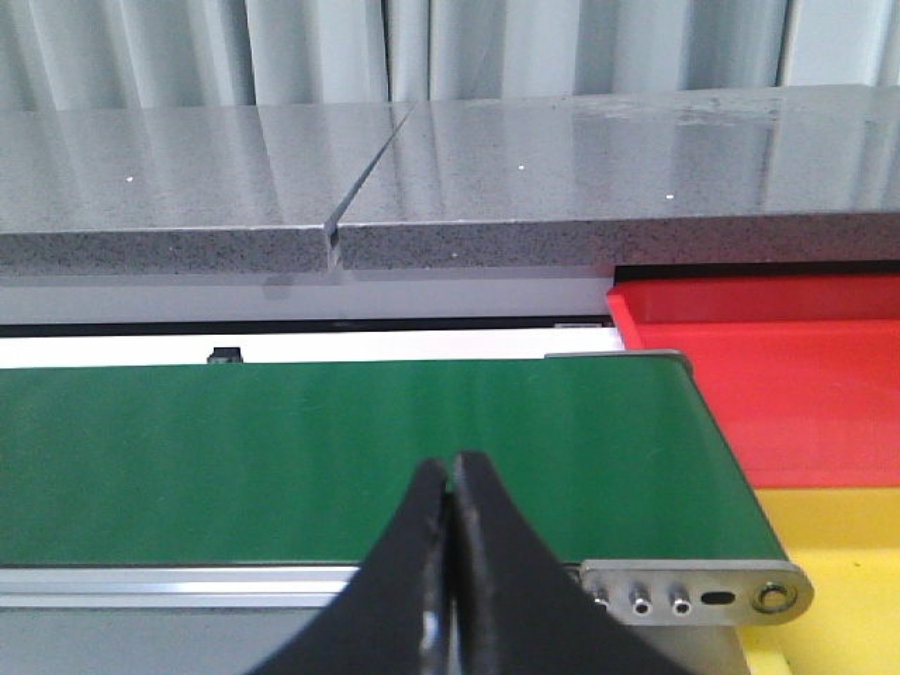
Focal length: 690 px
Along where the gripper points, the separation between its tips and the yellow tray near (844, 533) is 18.2 cm.
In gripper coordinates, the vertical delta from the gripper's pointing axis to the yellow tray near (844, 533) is 14.2 cm down.
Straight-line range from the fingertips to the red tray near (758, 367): 43.7 cm.
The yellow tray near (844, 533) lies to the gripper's right.
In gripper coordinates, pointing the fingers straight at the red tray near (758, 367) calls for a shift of 21.6 cm right and 13.3 cm down.
